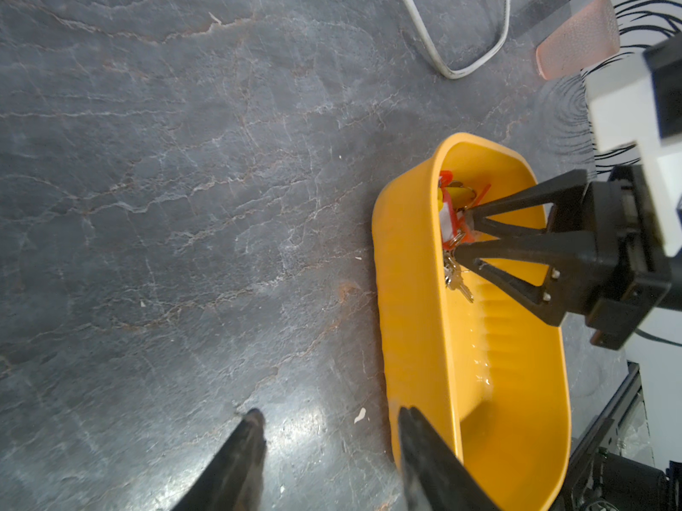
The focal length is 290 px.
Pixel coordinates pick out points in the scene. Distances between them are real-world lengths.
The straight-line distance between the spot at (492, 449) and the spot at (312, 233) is twenty-four centimetres.
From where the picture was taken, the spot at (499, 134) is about thirty-six centimetres away.
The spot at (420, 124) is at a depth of twenty-seven centimetres.
